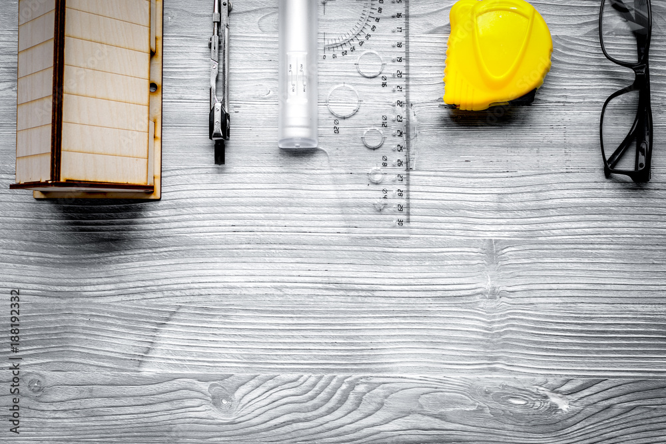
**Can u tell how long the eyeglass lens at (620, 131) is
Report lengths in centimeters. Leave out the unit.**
5.1

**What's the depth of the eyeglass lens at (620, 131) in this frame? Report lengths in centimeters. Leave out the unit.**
37.0

